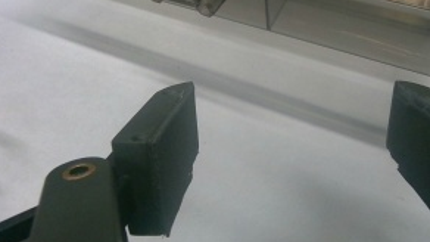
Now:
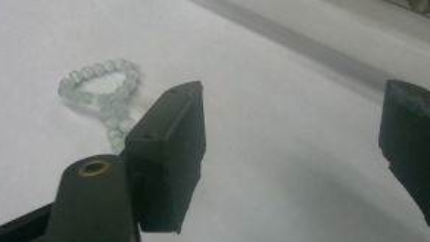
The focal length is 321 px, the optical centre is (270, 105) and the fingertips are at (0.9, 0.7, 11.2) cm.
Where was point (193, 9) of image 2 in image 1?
[46, 39]
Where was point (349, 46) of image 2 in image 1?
[190, 55]
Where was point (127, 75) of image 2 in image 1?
out of view
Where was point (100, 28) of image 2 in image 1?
out of view
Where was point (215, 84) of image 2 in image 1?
[64, 105]
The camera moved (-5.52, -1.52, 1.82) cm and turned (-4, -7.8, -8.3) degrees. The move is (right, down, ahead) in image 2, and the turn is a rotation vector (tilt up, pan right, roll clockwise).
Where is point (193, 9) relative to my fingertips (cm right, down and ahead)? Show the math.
Same point in image 1: (46, 39)
Lens distortion: small
Without the rotation = (46, 39) rotated by (4, 7.8, 8.3) degrees = (114, -6)
Disparity in x = 114 - 193 = -79 px
Pixels from centre = 114 - 270 = -156 px
Depth = (focal length × move right - pixels from centre × move ahead) / disparity = (321 × (-5.52) - (-156) × 1.82) / (-79) = (-1771.92 - (-283.92)) / (-79) = -1488 / (-79) = 18.8 cm
Right of the camera = (x - centre x) × depth / focal length = (193 - 270) × 18.8 / 321 = -4.5 cm
Down from the camera = (y - centre y) × depth / focal length = (9 - 105) × 18.8 / 321 = -5.6 cm
From the fingertips = (right, down, depth) - fingertips = (-4.5, -5.6, 18.8) - (0.9, 0.7, 11.2) = (-5.4, -6.3, 7.6) cm
Between the fingers? no
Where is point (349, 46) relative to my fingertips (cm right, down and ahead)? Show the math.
Same point in image 1: (190, 55)
Lens distortion: small
Without the rotation = (190, 55) rotated by (4, 7.8, 8.3) degrees = (244, 25)
Disparity in x = 244 - 349 = -105 px
Pixels from centre = 244 - 270 = -26 px
Depth = (focal length × move right - pixels from centre × move ahead) / disparity = (321 × (-5.52) - (-26) × 1.82) / (-105) = (-1771.92 - (-47.32)) / (-105) = -1724.6 / (-105) = 16.4 cm
Right of the camera = (x - centre x) × depth / focal length = (349 - 270) × 16.4 / 321 = 4.0 cm
Down from the camera = (y - centre y) × depth / focal length = (46 - 105) × 16.4 / 321 = -3.0 cm
From the fingertips = (right, down, depth) - fingertips = (4.0, -3.0, 16.4) - (0.9, 0.7, 11.2) = (3.1, -3.7, 5.2) cm
Between the fingers? no
